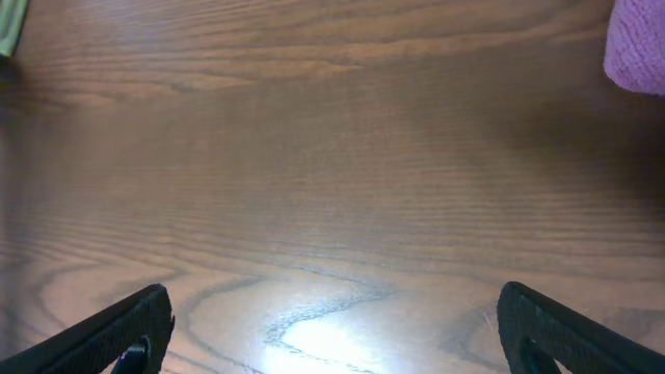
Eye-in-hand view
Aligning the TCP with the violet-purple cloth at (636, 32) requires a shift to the right.
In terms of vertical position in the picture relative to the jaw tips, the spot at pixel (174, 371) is further down.
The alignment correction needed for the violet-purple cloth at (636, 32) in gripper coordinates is 18.6 cm to the right and 7.1 cm up.
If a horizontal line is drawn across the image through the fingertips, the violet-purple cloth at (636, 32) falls above it.
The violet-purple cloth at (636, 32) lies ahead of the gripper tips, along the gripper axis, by 15.4 cm.
